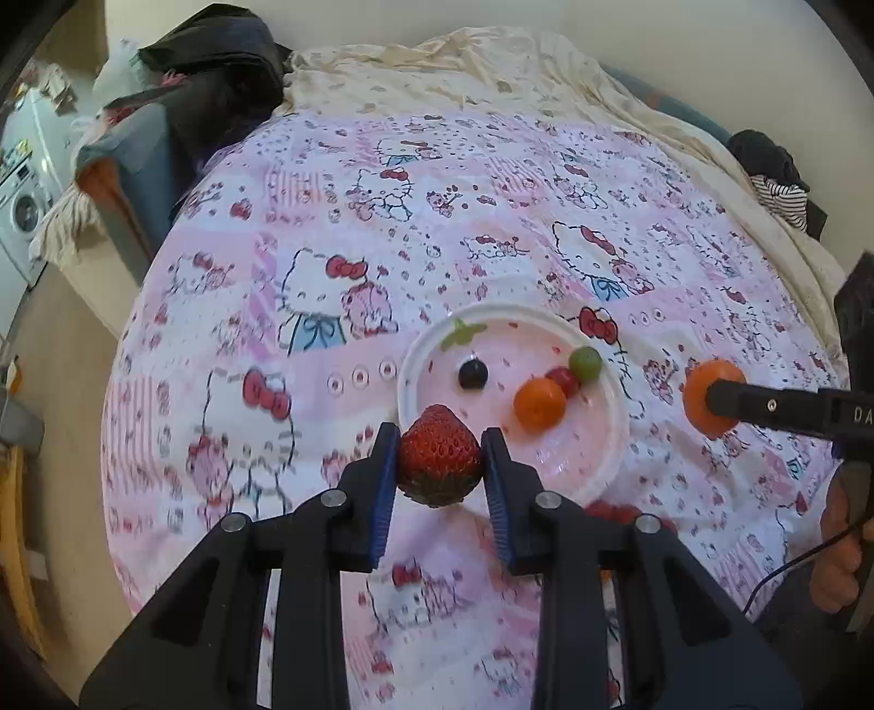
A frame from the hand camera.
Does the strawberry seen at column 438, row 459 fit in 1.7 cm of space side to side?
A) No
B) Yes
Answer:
A
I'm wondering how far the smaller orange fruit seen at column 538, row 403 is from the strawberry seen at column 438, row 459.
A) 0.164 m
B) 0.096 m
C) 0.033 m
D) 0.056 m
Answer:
A
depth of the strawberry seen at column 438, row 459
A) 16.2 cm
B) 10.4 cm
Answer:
B
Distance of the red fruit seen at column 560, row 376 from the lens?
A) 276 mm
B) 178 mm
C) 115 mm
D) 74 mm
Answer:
A
